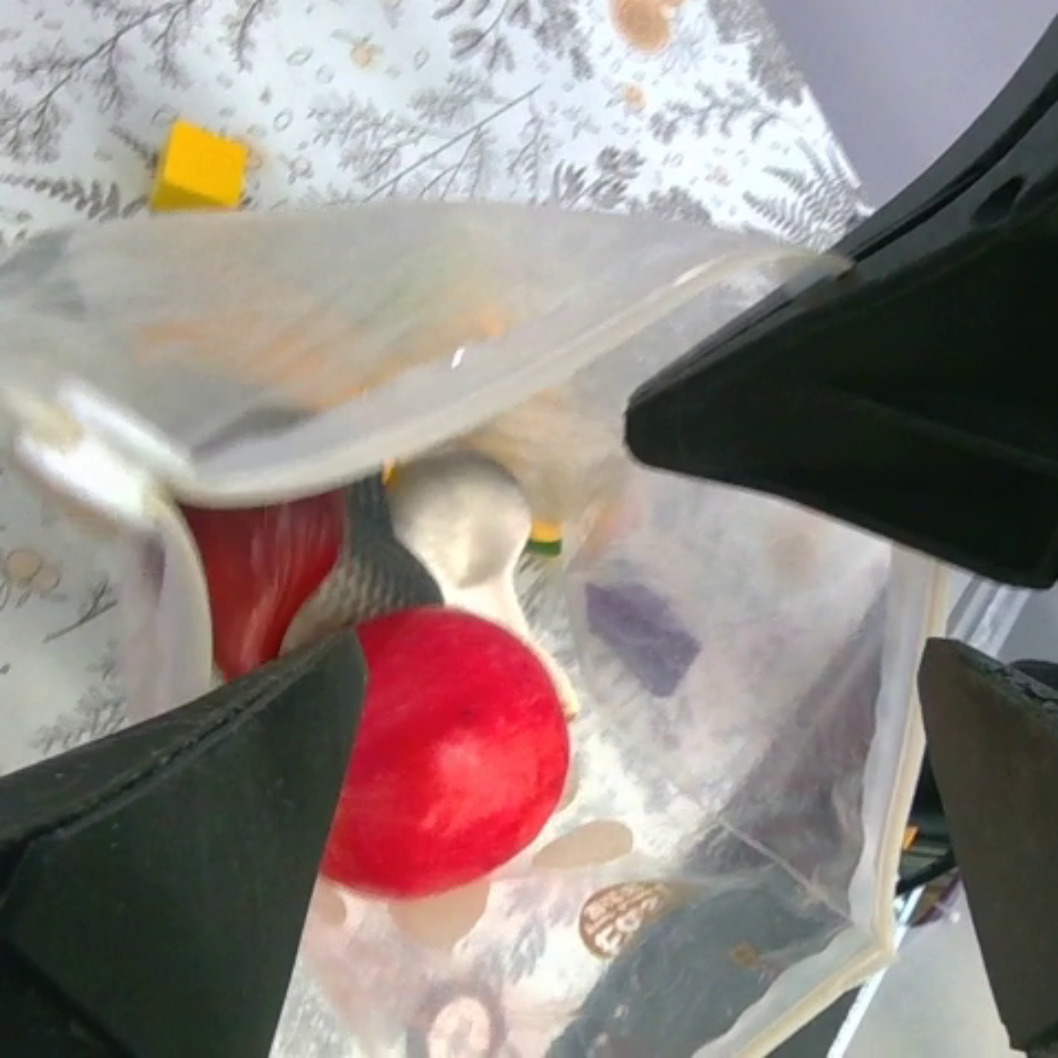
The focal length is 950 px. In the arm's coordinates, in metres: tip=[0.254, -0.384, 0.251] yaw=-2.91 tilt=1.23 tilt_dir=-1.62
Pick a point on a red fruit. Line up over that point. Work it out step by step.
Red fruit: pixel (461, 748)
Spot straight below the gripper: (386, 699)
Offset right in the picture ≈ 0.015 m
Offset up in the picture ≈ -0.012 m
Picture right, in the arm's axes = (cos(yaw), sin(yaw)) = (cos(-2.91), sin(-2.91)) = (-0.973, -0.230)
Picture up, in the arm's axes = (-sin(yaw), cos(yaw)) = (0.230, -0.973)
Move = offset right · picture right + offset up · picture up = 0.015 · (-0.973, -0.230) + (-0.012) · (0.230, -0.973) = (-0.017, 0.008) m
Goal = tip + move = (0.254, -0.384) + (-0.017, 0.008) = (0.237, -0.376) m
Distance to move = √((-0.017)² + 0.008²) = 0.019 m
Lined up before the move (within 0.02 m)? 0.019 < 0.02, so yes
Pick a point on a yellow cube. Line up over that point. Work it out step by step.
Yellow cube: pixel (201, 166)
Spot straight below the gripper: (386, 699)
Offset right in the picture ≈ -0.037 m
Offset up in the picture ≈ 0.192 m
Picture right, in the arm's axes = (cos(yaw), sin(yaw)) = (cos(-2.91), sin(-2.91)) = (-0.973, -0.230)
Picture up, in the arm's axes = (-sin(yaw), cos(yaw)) = (0.230, -0.973)
Move = offset right · picture right + offset up · picture up = -0.037 · (-0.973, -0.230) + 0.192 · (0.230, -0.973) = (0.080, -0.178) m
Goal = tip + move = (0.254, -0.384) + (0.080, -0.178) = (0.334, -0.562) m
Distance to move = √(0.080² + (-0.178)²) = 0.195 m
Lined up before the move (within 0.02 m)? 0.195 ≥ 0.02, so no
